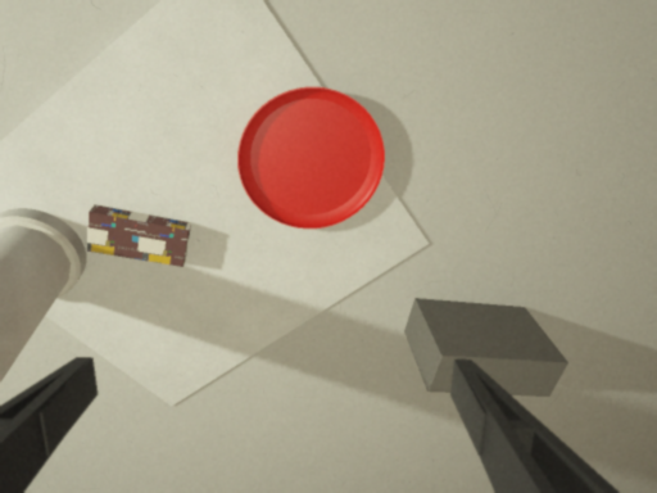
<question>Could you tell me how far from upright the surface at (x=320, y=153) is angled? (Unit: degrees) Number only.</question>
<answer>90</answer>
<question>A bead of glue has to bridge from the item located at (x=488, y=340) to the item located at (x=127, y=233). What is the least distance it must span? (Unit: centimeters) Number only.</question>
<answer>24.9</answer>
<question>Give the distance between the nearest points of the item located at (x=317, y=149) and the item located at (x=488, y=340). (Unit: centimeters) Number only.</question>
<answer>13.5</answer>
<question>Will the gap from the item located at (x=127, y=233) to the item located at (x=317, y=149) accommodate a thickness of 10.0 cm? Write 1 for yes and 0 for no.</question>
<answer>0</answer>
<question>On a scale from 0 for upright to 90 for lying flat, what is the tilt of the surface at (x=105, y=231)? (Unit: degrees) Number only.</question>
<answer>90</answer>
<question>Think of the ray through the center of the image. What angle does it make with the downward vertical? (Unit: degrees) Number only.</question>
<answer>30</answer>
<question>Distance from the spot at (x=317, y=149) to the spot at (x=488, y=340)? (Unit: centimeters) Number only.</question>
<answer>25.7</answer>
